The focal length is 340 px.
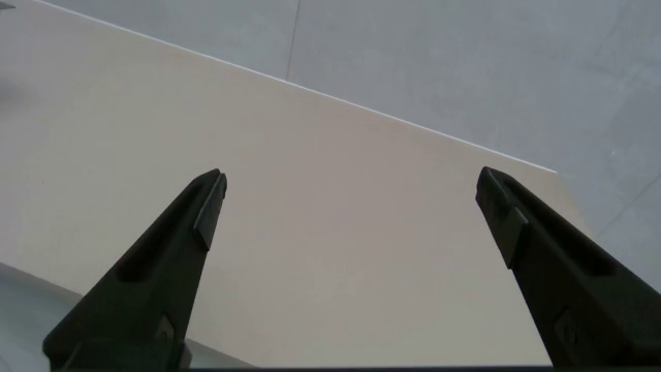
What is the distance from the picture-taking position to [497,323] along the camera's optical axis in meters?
0.332

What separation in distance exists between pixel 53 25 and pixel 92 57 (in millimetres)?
133

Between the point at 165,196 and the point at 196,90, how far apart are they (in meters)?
0.217

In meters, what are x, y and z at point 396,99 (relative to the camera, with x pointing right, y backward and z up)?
(0.139, -0.687, 0.175)

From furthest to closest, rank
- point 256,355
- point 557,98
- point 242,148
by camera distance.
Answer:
point 557,98, point 242,148, point 256,355

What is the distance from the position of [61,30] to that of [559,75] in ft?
2.835

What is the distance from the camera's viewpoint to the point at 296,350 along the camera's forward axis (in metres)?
0.280

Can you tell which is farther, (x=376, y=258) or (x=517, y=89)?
(x=517, y=89)

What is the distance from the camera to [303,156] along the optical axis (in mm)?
449

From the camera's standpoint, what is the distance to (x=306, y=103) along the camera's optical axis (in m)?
0.538

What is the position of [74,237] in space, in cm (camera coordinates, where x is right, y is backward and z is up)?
(-23.3, -31.0, -4.8)

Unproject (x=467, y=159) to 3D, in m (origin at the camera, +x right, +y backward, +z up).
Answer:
(0.215, -0.520, 0.040)

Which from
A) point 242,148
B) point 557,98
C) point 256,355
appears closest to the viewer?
point 256,355

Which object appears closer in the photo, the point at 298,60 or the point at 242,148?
the point at 242,148

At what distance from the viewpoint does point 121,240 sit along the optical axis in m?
0.316

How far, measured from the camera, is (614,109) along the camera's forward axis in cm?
60.7

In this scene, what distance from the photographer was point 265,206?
0.378 m

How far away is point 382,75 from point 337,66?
9.3 centimetres

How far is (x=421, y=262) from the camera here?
0.366m

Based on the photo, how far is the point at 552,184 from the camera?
52.1 cm

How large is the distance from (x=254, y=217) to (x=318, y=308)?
0.391 feet

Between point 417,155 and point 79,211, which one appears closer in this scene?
point 79,211

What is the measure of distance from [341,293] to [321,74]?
47.5cm
